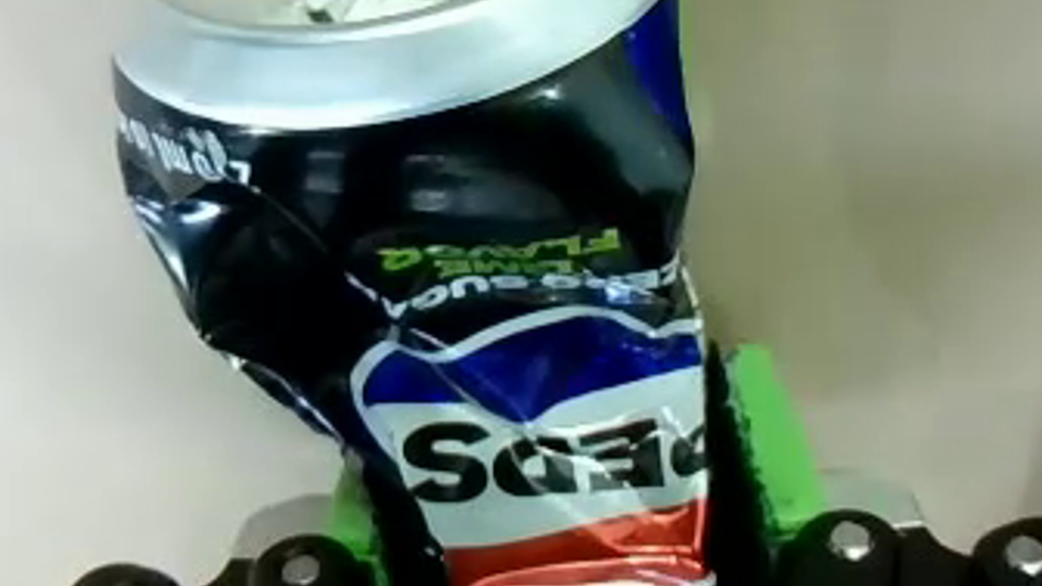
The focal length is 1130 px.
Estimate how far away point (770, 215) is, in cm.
14.4
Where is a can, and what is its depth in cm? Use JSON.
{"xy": [407, 141], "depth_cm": 8.6}
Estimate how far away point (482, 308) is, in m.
0.094
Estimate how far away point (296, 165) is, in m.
0.087
